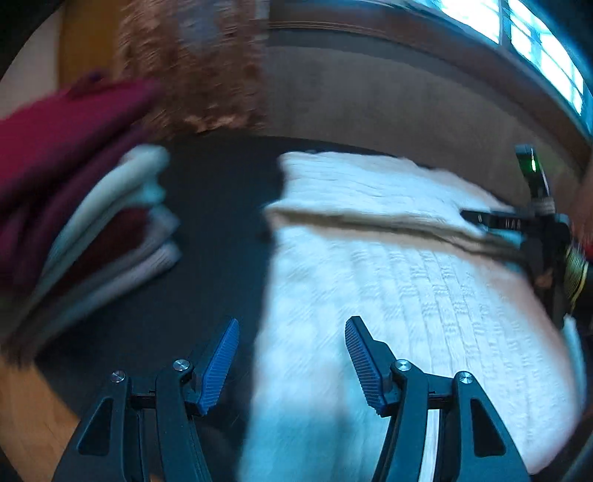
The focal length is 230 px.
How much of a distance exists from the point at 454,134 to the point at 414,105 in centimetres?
16.3

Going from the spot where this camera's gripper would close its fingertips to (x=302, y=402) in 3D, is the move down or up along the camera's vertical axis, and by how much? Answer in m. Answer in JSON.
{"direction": "down", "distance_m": 0.050}

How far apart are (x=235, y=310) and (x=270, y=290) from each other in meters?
0.031

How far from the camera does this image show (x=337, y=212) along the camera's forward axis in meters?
0.220

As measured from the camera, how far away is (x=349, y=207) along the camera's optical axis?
0.737ft

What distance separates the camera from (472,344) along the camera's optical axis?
0.415 ft

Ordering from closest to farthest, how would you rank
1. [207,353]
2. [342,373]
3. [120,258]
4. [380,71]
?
[207,353], [342,373], [120,258], [380,71]

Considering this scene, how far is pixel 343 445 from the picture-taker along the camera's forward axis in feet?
0.282

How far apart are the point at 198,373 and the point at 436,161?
81.6 cm

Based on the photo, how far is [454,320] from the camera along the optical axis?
145mm

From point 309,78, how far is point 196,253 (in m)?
0.642

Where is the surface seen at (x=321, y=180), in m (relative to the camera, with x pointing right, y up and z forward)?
(0.035, 0.089, 0.272)

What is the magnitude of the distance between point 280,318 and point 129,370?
13.0 cm

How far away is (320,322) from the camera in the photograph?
150 mm

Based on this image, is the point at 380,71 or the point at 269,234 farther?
the point at 380,71

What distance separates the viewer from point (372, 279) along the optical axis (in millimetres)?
179

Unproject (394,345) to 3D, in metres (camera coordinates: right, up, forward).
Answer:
(0.068, -0.062, 0.134)

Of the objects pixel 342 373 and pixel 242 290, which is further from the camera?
pixel 242 290

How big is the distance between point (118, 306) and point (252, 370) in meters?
0.144

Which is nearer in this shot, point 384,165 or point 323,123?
point 384,165

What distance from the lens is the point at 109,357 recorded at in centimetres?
12.9

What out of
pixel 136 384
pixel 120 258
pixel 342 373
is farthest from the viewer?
pixel 120 258

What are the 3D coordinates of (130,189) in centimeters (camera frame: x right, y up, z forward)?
(-13.5, 5.3, 15.0)

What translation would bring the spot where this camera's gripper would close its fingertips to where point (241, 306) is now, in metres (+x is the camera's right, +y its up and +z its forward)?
(-0.040, -0.007, 0.043)

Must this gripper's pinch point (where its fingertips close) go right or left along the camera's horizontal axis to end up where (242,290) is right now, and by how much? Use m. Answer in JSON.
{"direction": "left", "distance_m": 0.041}

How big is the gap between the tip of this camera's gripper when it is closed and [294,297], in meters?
0.035

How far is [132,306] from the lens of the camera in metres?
0.167
